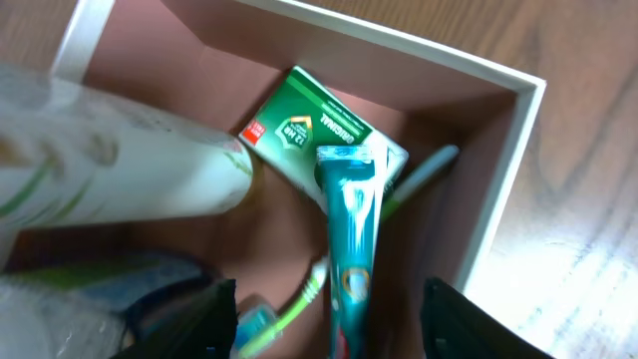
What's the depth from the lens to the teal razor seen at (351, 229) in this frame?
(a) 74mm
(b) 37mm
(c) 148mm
(c)
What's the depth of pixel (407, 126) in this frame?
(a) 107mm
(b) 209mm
(b)
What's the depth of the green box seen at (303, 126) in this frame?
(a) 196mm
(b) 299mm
(a)
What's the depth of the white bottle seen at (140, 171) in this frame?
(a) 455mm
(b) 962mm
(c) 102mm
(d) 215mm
(c)
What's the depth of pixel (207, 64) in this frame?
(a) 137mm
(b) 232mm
(b)
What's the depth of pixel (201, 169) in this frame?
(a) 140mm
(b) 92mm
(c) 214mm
(a)
